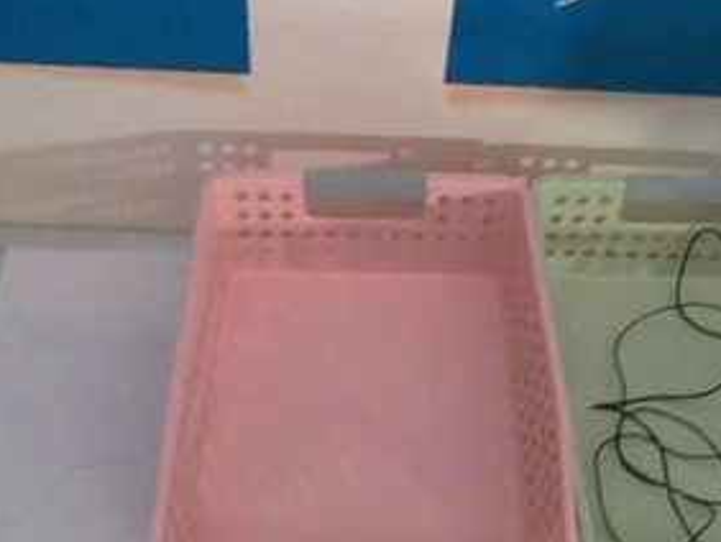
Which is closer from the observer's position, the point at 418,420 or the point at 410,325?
the point at 418,420

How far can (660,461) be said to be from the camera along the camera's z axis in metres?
0.616

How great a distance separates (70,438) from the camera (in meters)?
0.612

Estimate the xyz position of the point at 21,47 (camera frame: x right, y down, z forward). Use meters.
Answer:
(-0.217, -0.142, 0.652)

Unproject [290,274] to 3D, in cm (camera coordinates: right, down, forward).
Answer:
(-5.0, 0.4, 70.7)

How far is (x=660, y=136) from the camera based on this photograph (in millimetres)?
688

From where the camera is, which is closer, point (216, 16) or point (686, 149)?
point (216, 16)

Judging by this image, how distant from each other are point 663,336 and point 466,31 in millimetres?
240

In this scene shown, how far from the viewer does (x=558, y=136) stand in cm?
69.0

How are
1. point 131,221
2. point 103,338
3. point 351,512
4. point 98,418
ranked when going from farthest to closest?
point 131,221
point 103,338
point 98,418
point 351,512

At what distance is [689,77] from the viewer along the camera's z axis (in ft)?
2.147

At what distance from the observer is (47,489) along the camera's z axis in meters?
0.587

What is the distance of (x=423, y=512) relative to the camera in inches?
22.89

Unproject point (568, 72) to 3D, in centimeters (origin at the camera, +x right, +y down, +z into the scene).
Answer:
(13.1, -12.3, 65.5)

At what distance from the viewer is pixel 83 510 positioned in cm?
57.8

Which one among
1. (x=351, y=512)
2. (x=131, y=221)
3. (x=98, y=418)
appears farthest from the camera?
(x=131, y=221)

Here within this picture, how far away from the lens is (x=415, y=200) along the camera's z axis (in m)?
0.667

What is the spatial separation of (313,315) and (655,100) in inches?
10.30

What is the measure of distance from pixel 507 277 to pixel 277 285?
0.157 m

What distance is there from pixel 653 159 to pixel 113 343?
1.263 ft

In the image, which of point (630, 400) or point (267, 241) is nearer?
point (630, 400)

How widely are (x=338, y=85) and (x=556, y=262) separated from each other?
19.4cm

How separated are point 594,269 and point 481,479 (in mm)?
194
